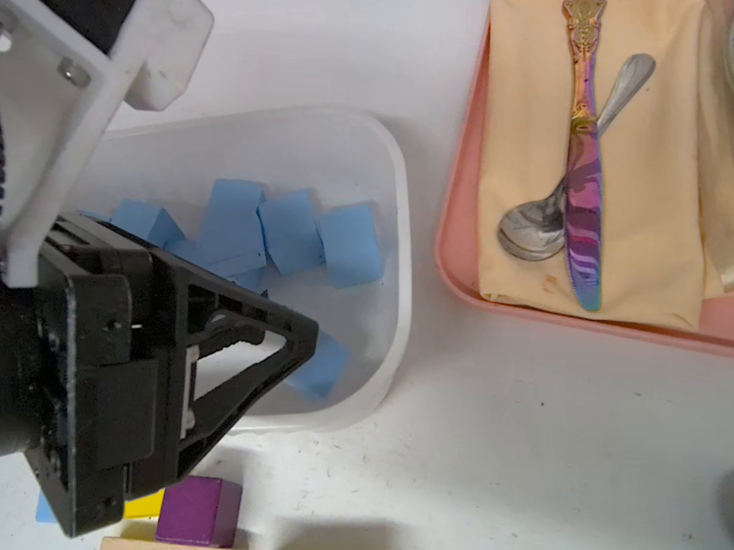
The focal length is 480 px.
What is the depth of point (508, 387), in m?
0.26
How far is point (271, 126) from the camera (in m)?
0.27
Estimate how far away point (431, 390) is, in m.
0.26
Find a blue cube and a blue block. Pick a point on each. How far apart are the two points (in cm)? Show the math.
Blue cube: at (289, 213), depth ~ 27.8 cm
Blue block: at (347, 225), depth ~ 27.0 cm
Offset in the image plane ~ 3.4 cm
Depth offset = 27.8 - 27.0 = 0.8 cm
Straight-line distance = sqrt(offset in the image plane**2 + depth offset**2) = sqrt(3.4**2 + 0.8**2) = 3.5 cm
